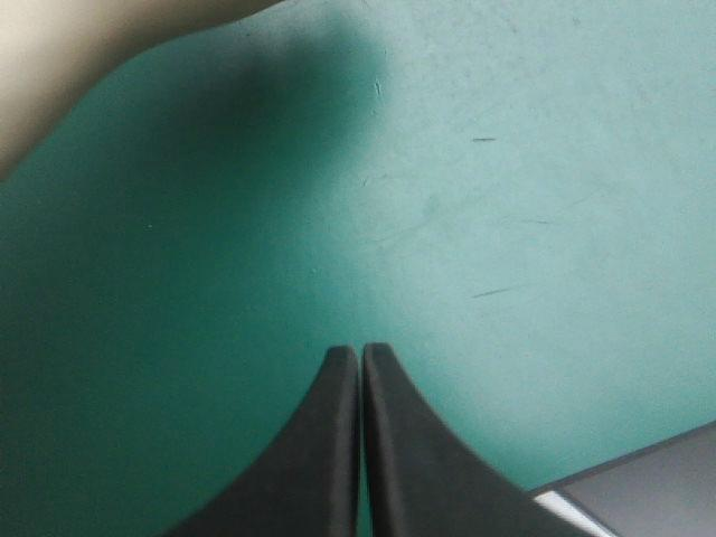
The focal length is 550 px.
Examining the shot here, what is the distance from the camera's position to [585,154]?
0.727 feet

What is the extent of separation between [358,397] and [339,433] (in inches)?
0.63

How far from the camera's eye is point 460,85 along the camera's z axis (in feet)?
0.77

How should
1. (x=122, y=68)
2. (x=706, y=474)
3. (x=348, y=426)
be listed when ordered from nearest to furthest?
(x=348, y=426), (x=706, y=474), (x=122, y=68)

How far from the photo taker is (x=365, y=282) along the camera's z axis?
218 mm

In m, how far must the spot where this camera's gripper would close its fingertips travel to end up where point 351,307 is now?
0.10

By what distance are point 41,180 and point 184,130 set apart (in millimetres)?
65

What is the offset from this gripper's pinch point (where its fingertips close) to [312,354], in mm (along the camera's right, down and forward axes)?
(-17, 12, 94)

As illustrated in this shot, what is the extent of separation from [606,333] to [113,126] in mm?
219

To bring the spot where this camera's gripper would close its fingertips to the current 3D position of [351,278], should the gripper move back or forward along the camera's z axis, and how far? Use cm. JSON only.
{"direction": "forward", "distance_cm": 9.9}

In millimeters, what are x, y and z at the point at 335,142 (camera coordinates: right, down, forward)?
(-8, -42, 234)

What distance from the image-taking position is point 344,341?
21.4 centimetres

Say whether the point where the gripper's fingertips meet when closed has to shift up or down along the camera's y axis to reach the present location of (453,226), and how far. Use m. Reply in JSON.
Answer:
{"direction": "up", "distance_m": 0.037}

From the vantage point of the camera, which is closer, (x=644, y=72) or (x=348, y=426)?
(x=348, y=426)

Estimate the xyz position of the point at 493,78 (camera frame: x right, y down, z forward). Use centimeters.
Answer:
(5.9, -6.8, 23.4)

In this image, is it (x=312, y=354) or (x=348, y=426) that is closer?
(x=348, y=426)

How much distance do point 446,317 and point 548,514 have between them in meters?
0.15

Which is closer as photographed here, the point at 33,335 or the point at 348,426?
the point at 348,426

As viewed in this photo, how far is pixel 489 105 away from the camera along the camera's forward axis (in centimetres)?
23.1

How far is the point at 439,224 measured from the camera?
0.725 feet

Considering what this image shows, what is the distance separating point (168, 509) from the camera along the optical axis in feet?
0.67

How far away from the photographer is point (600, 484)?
0.19 meters

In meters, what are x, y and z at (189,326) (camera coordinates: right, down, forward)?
(-0.065, 0.034, 0.221)

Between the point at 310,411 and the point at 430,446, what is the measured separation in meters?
0.02

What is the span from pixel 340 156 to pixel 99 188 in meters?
0.10

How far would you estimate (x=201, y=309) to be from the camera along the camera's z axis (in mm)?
222

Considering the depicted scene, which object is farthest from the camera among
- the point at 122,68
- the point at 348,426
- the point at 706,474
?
the point at 122,68
